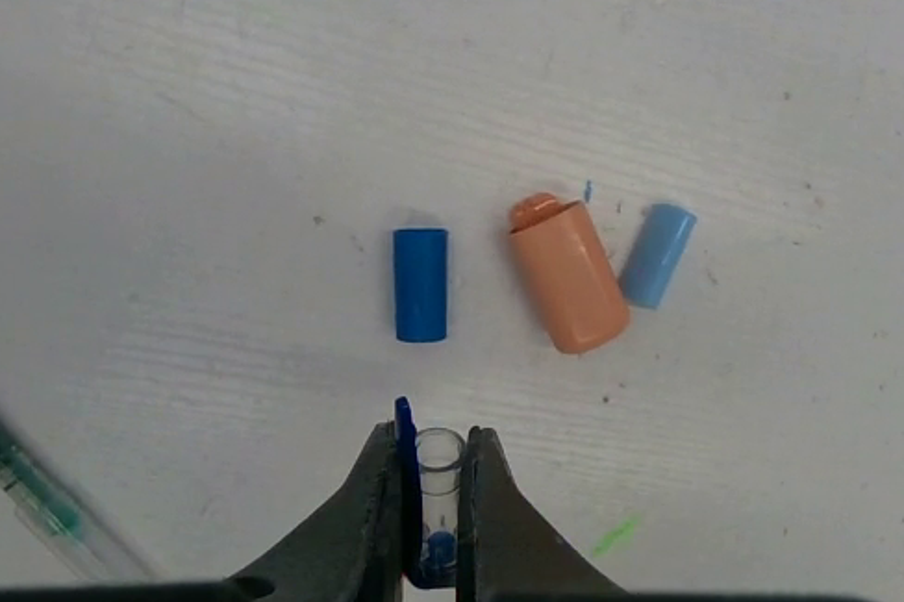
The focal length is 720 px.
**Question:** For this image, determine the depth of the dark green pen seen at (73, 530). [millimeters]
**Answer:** 208 millimeters.

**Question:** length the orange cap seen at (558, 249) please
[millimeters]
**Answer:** 46 millimeters.

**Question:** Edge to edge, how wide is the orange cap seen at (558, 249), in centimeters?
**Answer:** 2.3 centimeters.

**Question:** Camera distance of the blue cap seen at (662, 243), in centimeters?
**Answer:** 20.9 centimeters.

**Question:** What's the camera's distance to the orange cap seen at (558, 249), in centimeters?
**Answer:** 19.5 centimeters.

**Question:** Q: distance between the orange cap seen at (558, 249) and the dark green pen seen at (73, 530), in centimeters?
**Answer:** 16.2 centimeters.

